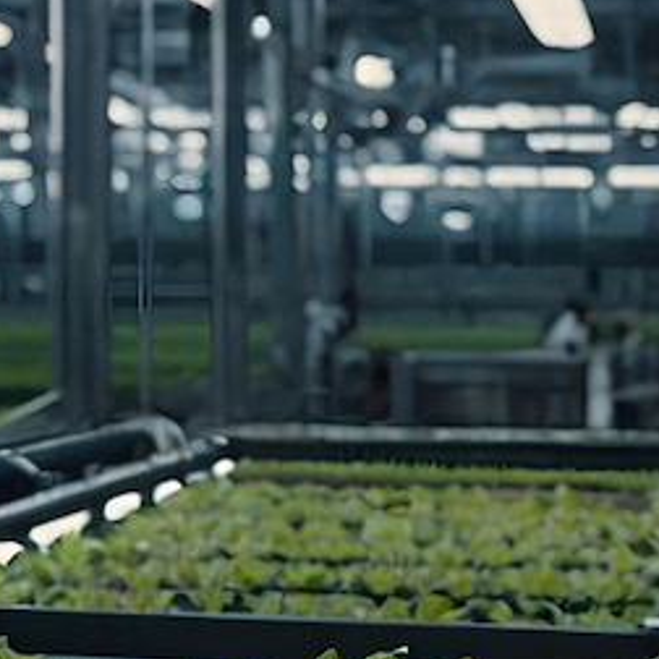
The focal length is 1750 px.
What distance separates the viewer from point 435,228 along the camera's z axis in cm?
1188

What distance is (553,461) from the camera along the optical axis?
4.02 metres

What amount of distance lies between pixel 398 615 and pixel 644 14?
1079cm

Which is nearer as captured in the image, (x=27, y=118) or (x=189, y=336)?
(x=189, y=336)

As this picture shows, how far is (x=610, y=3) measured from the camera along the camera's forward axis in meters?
12.3

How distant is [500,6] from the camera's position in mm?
12103

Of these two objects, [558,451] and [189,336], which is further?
[189,336]

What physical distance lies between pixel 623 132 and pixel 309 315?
2870mm

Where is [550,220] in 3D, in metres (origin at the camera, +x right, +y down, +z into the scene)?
(1.50, -0.74, 11.82)

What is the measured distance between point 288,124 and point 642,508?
5313 mm

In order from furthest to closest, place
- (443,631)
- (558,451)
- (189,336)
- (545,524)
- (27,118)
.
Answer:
(27,118), (189,336), (558,451), (545,524), (443,631)

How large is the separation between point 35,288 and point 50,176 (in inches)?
11.8

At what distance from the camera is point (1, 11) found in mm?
9734

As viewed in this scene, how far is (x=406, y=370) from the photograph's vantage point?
9.47 metres

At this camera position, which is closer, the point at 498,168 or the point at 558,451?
the point at 558,451

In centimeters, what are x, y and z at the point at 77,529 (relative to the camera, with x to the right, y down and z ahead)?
(-39, 31, 277)

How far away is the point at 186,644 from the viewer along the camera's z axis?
1.91 metres

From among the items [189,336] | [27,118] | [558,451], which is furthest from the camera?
[27,118]

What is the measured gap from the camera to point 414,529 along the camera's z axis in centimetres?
281

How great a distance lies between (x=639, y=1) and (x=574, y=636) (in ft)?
35.9

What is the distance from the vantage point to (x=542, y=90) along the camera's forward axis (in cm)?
1224

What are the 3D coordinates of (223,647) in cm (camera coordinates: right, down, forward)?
(-11, 34, 189)

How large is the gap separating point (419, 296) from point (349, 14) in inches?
78.7
